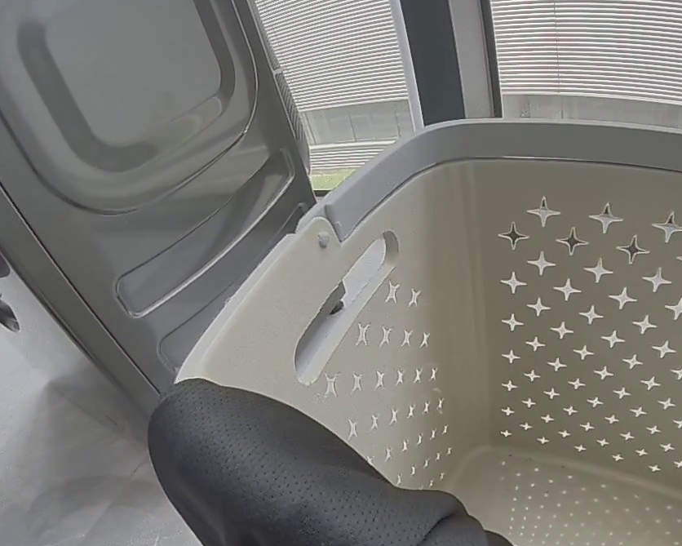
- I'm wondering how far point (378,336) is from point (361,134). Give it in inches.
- 26.7 inches
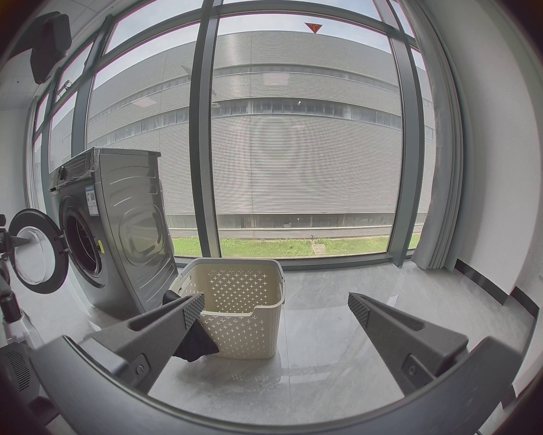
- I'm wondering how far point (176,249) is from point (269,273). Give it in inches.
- 36.4 inches
